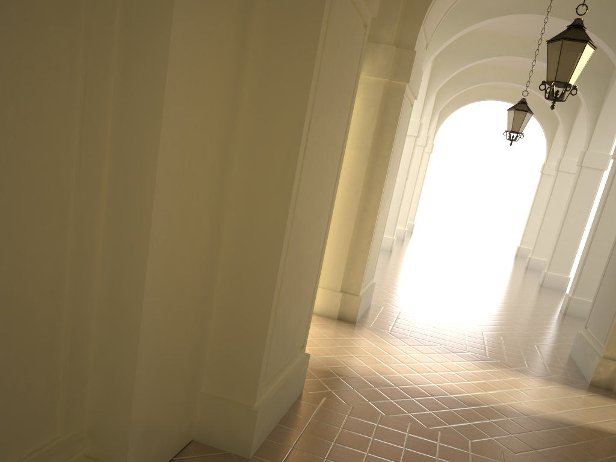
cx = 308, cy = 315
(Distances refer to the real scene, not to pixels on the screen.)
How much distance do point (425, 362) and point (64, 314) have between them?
5236 millimetres

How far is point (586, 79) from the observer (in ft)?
47.6

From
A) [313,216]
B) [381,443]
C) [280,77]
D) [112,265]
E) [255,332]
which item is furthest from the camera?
[381,443]

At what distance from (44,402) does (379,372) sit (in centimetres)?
429

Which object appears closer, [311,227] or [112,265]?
[112,265]

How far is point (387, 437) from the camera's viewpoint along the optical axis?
194 inches

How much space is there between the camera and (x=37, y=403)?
2.86 metres

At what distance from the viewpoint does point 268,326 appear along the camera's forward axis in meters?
3.90

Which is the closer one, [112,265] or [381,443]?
[112,265]

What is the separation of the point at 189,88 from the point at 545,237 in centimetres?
1882

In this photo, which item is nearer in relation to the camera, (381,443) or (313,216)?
(313,216)

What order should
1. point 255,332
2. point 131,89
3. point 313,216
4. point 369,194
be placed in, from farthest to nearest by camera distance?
point 369,194, point 313,216, point 255,332, point 131,89

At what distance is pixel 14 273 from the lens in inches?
97.4

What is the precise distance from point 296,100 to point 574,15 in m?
10.7

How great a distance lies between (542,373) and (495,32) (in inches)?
444

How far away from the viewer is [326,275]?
8268 millimetres

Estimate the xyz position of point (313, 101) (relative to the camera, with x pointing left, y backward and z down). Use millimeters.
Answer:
(-35, -3598, -1459)

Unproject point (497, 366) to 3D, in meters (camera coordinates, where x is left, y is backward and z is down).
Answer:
(-2.73, -7.59, 0.74)

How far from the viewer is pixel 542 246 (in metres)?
19.3

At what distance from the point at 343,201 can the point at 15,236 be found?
5975 mm

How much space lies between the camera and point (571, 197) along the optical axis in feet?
50.1

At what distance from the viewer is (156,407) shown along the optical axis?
11.4 ft

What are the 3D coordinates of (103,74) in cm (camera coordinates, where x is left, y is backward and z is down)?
(103, -265, -121)
